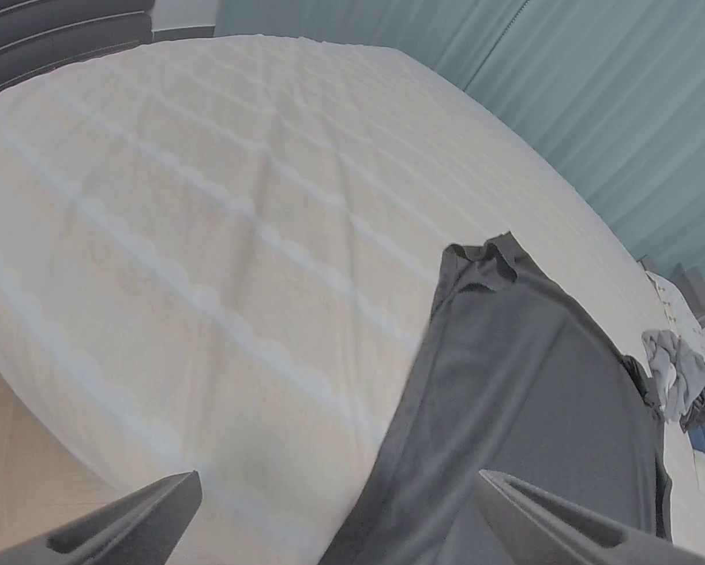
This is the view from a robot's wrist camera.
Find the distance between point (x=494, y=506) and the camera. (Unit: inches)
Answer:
3 in.
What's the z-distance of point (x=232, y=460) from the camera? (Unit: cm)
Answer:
13 cm.
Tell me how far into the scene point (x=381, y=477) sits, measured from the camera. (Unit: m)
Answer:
0.15 m.
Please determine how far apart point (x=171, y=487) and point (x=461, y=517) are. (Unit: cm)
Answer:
17 cm.
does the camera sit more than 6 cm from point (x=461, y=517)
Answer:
Yes.
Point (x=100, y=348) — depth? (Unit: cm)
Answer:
13 cm.
